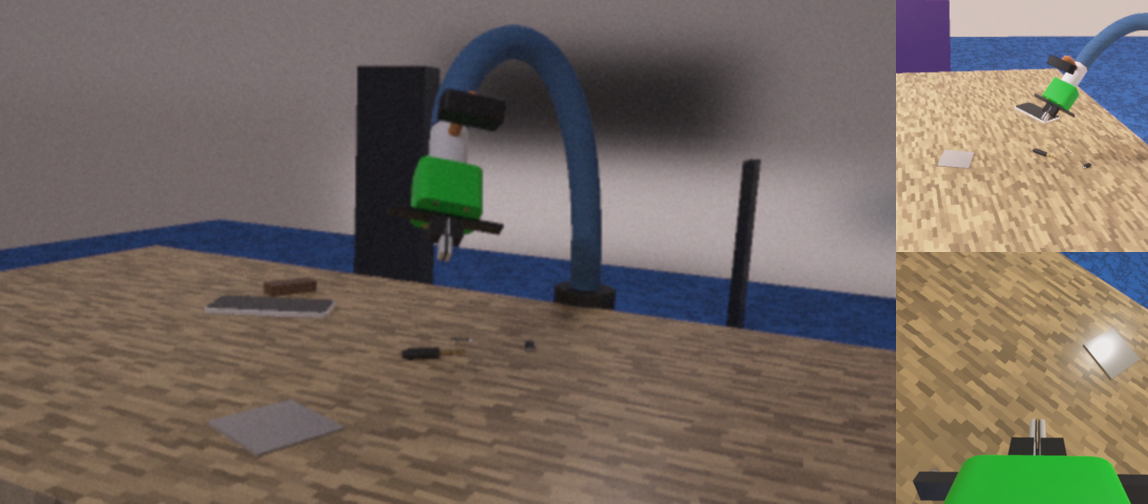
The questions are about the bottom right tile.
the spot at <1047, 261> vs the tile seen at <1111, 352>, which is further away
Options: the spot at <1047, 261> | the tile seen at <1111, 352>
the spot at <1047, 261>

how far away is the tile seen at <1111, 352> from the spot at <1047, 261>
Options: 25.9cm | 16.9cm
25.9cm

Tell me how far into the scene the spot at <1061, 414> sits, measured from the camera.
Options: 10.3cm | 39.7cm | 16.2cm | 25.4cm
25.4cm

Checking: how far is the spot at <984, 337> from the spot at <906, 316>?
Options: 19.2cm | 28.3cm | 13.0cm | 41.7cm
13.0cm

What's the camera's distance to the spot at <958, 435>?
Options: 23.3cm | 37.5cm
23.3cm

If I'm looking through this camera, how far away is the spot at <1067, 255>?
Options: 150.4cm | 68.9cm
150.4cm

